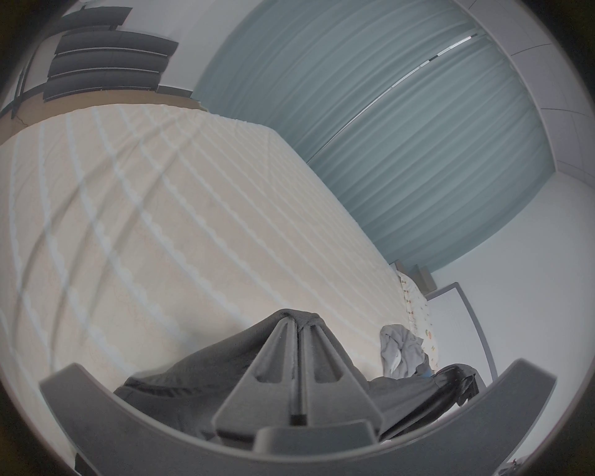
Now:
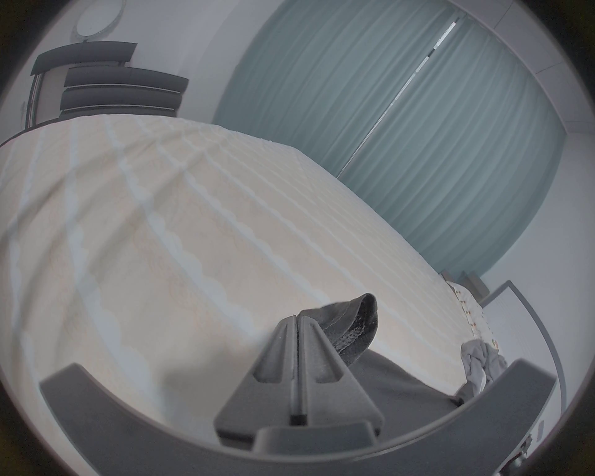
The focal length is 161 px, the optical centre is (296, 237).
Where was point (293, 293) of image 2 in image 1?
[225, 262]
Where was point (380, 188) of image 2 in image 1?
[349, 177]
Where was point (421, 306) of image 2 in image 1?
[343, 286]
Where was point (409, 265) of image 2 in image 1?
[349, 252]
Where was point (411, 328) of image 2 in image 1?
[321, 300]
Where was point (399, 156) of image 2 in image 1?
[372, 150]
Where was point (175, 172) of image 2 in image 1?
[155, 175]
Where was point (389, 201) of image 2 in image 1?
[355, 190]
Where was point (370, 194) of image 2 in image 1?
[338, 181]
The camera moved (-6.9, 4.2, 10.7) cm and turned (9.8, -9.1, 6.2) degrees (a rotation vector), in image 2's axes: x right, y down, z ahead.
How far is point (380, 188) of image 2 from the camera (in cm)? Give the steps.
Same point in image 1: (349, 177)
Lens distortion: too large to triangulate
Depth by eye: about 117.6 cm
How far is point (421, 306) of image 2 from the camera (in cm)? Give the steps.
Same point in image 1: (343, 286)
Lens distortion: too large to triangulate
Depth by eye: about 32.4 cm
